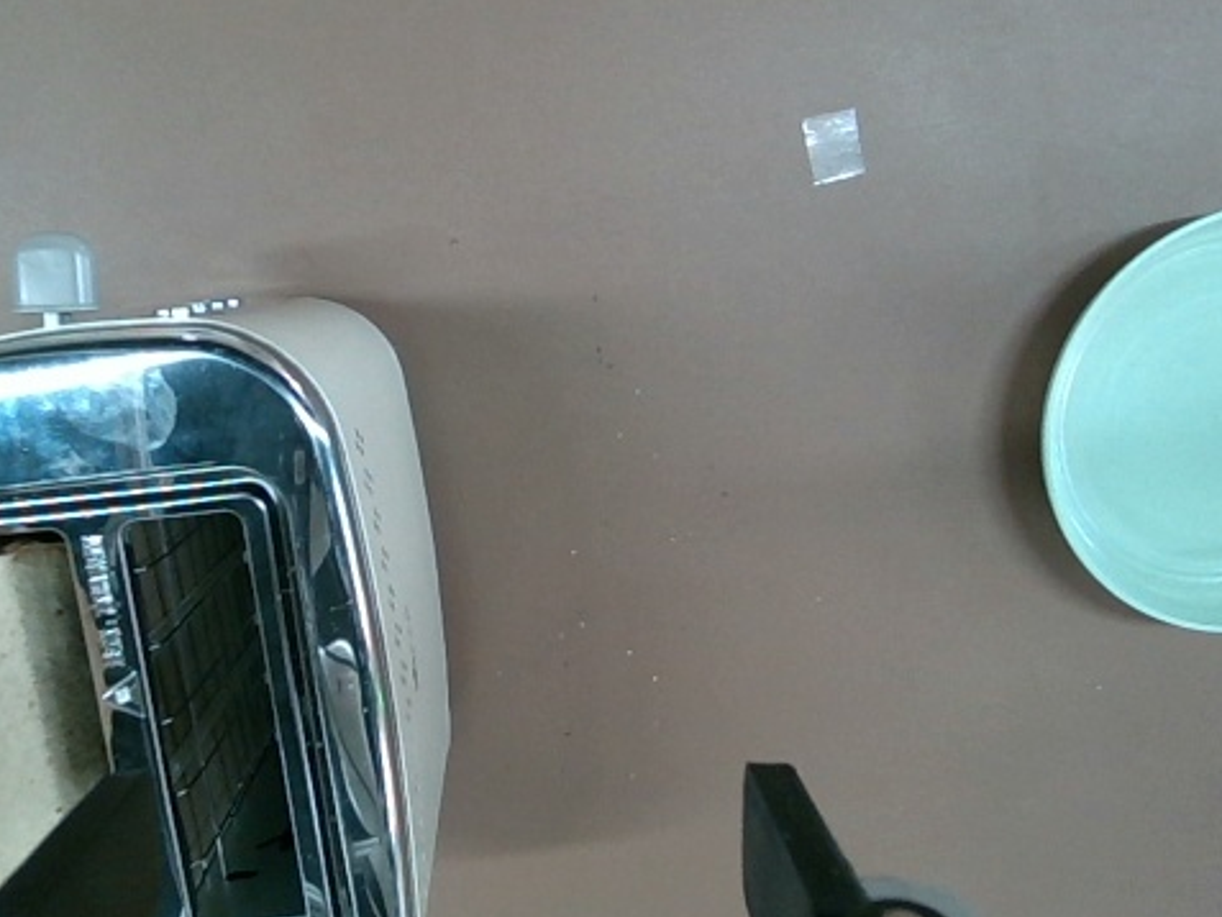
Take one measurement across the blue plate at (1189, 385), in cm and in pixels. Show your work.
Actual size ≈ 18.6 cm
Opposite edges: (1186, 226), (1186, 626)
Size in pixels = 626 − 226 = 400 px
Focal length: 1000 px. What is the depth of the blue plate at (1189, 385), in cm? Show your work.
Distance from the camera = focal length × actual size / size in pixels = 1000 × 18.6 / 400 = 46.5 cm
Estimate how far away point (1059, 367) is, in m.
0.44
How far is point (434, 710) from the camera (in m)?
0.40
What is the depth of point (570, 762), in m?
0.49
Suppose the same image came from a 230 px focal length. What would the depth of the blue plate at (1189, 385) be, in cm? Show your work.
Distance from the camera = focal length × actual size / size in pixels = 230 × 18.6 / 400 = 10.7 cm
